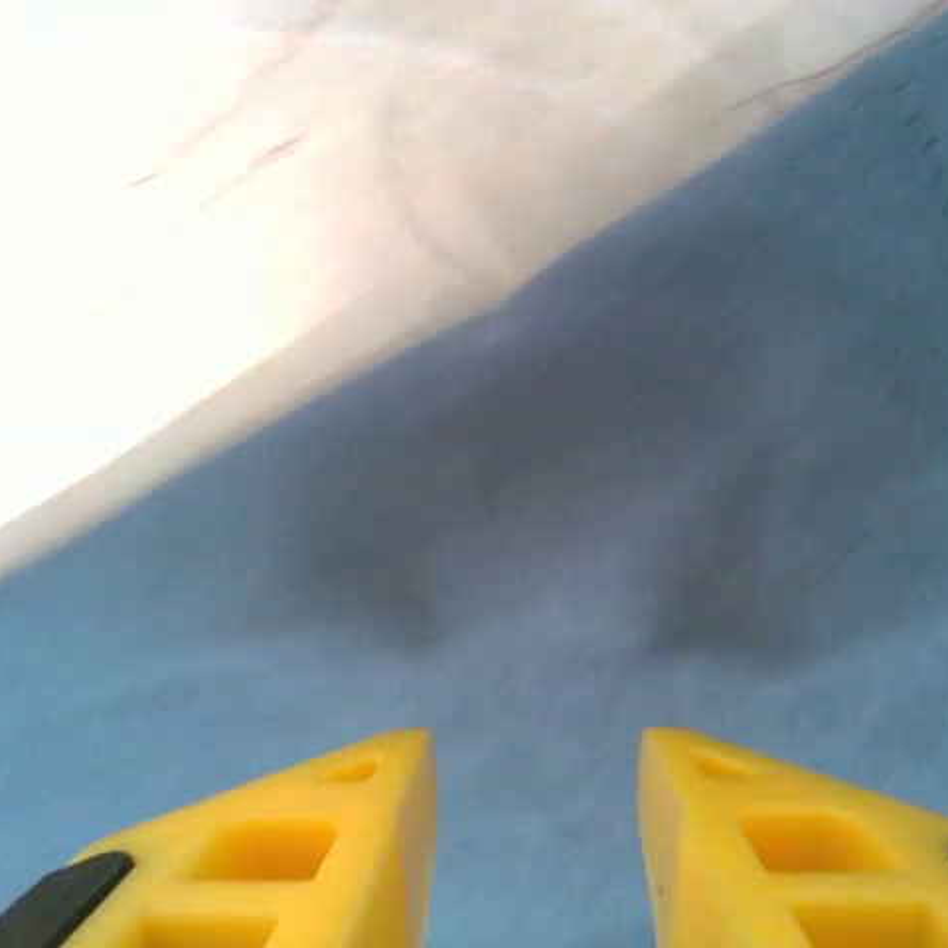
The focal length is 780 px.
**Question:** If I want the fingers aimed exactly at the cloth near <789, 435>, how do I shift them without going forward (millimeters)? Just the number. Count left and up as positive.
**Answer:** -28, 38

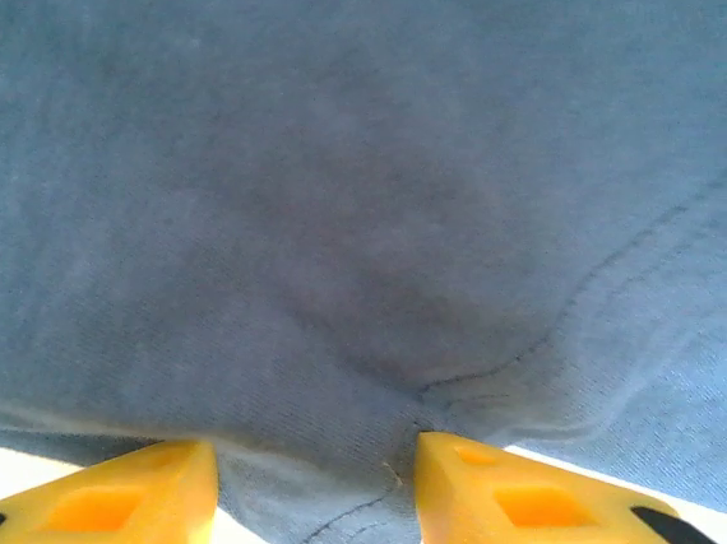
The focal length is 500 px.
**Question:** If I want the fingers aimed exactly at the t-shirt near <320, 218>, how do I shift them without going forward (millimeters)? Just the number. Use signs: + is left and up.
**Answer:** -1, 44

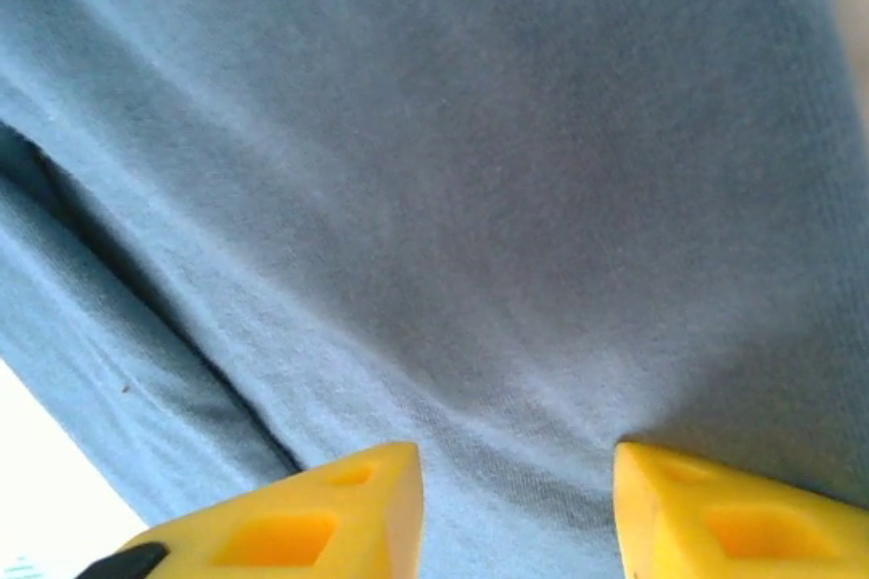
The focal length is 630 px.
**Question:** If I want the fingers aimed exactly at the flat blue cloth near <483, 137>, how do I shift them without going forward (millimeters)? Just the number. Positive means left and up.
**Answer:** 5, 49

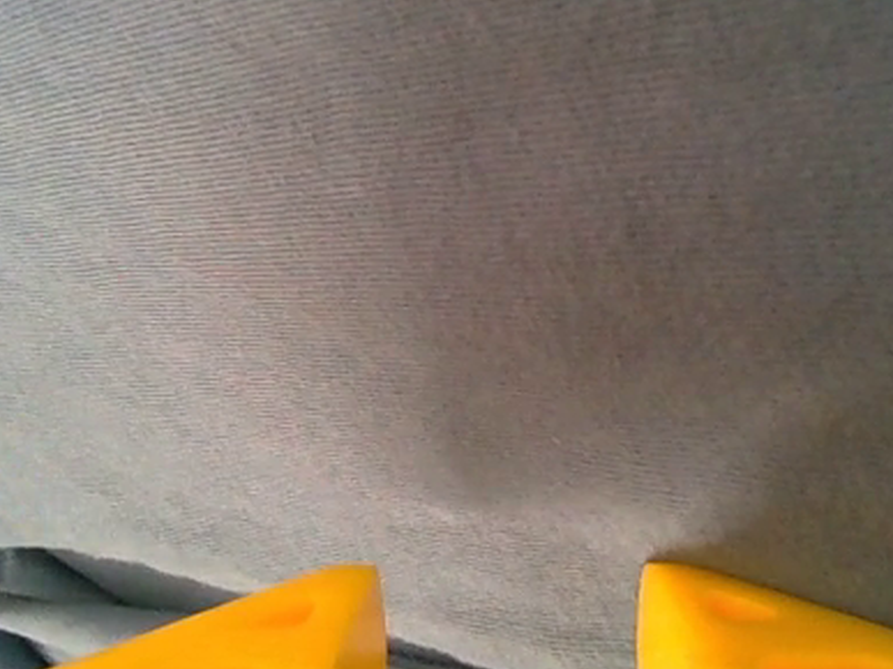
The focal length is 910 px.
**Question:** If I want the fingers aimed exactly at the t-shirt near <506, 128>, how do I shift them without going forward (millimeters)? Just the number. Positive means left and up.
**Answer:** 1, 52

